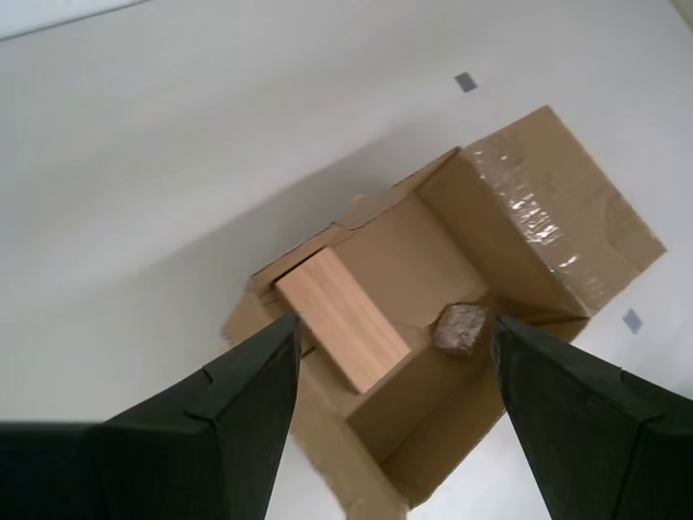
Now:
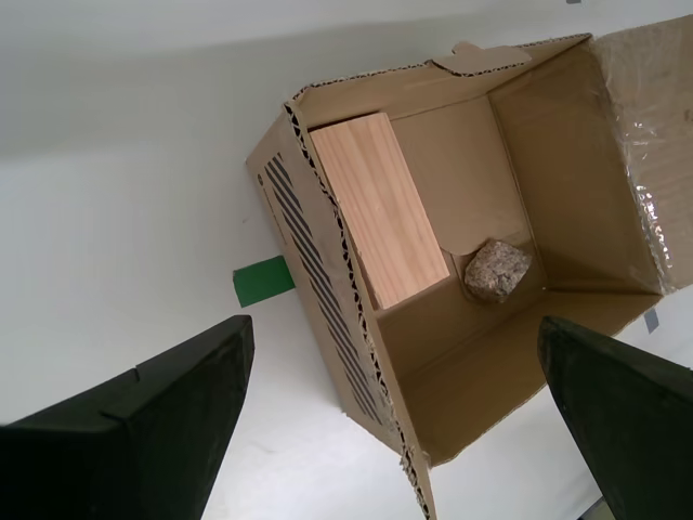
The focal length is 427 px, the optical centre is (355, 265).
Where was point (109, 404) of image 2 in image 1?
on the gripper
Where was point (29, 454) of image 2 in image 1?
on the gripper
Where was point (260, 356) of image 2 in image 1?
[287, 450]
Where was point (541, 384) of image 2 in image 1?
[494, 421]
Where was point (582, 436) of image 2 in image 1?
on the gripper
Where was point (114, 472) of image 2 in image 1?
on the gripper
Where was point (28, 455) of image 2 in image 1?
on the gripper
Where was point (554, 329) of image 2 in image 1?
on the gripper
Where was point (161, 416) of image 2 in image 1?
on the gripper
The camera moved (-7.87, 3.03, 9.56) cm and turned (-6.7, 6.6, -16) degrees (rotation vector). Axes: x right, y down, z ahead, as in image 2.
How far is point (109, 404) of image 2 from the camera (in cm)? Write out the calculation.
Match in image 1: it moves with the camera, so can't triangulate
Estimated depth ≈ 6.1 cm
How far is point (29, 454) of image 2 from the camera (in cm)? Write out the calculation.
Match in image 1: it moves with the camera, so can't triangulate
Estimated depth ≈ 4.2 cm
